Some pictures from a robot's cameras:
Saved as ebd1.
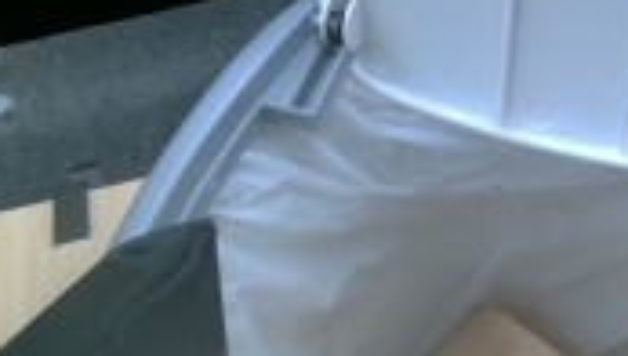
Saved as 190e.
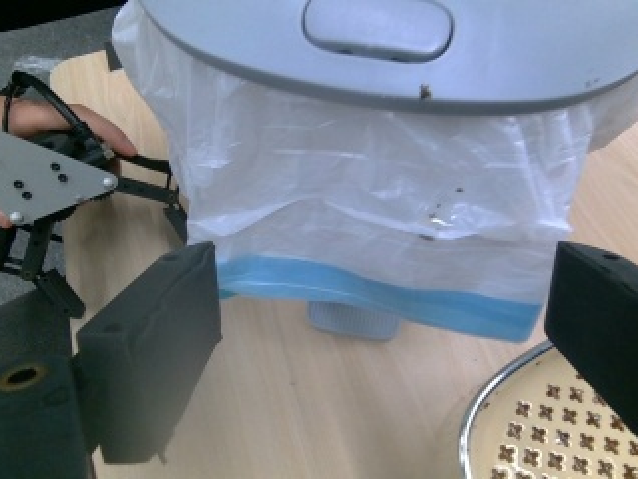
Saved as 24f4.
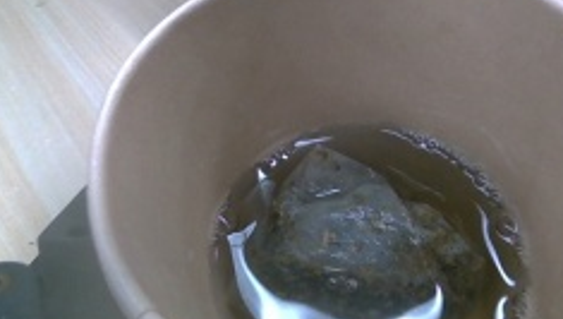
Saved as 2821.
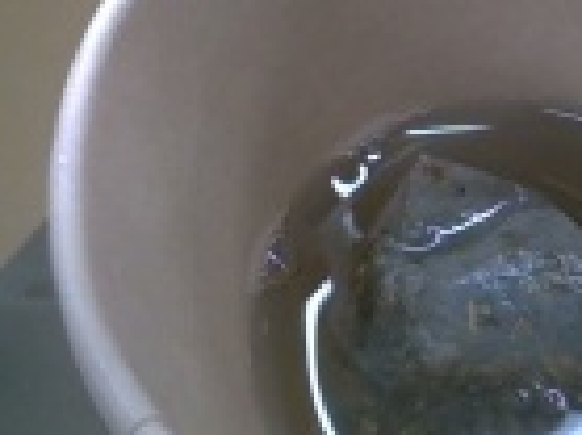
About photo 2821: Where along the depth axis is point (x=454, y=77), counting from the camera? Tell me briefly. It's 12.2 centimetres away.
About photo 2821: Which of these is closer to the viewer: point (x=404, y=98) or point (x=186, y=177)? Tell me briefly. Point (x=186, y=177) is the nearer one.
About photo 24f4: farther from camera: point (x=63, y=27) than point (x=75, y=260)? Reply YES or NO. YES
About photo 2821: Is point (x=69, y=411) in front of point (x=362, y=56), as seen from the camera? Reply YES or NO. YES
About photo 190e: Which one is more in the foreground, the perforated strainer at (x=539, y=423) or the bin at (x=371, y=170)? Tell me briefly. That would be the bin.
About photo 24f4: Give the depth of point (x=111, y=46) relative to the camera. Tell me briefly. It's roughly 21.8 centimetres from the lens.
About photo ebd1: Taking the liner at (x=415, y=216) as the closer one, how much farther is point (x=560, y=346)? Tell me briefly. Looks like 5.7 centimetres.
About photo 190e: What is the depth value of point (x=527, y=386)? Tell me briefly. That's 20.8 centimetres.
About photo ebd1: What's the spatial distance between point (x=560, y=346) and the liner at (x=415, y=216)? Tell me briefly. Estimated: 10.1 centimetres.
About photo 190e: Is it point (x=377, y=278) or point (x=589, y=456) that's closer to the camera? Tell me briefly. Point (x=377, y=278) is nearer.
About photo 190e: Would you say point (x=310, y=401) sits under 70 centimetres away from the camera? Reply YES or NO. YES
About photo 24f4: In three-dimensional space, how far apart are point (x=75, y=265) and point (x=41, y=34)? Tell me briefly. Somewhere around 18.8 centimetres.
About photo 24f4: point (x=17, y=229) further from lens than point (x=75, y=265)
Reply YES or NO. YES
